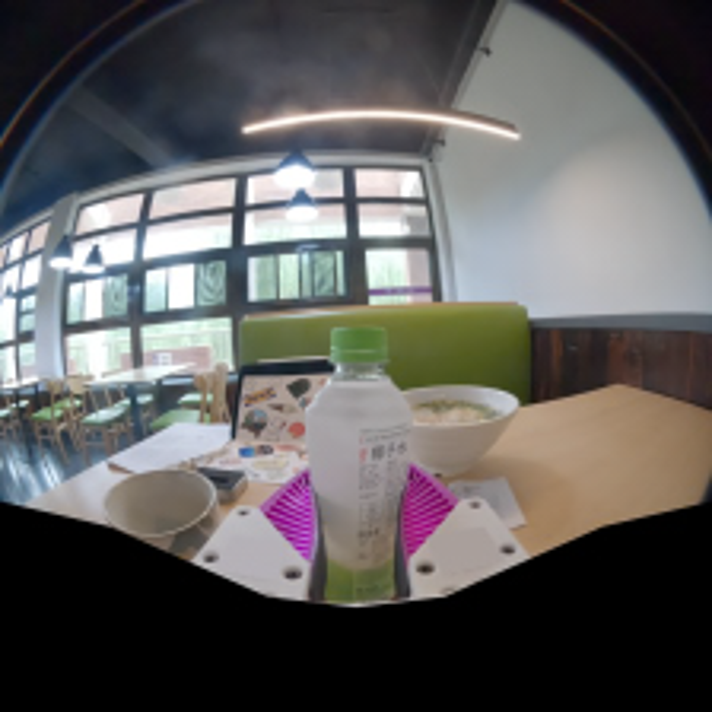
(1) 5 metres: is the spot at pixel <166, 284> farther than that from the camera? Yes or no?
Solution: no
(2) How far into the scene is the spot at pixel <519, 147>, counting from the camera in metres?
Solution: 1.1 metres
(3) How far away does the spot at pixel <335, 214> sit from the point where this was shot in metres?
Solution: 2.9 metres
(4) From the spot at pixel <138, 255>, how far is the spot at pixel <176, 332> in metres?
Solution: 1.1 metres
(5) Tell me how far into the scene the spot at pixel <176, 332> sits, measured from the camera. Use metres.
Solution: 2.5 metres
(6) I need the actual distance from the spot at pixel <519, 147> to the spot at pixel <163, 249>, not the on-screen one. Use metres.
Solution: 3.5 metres
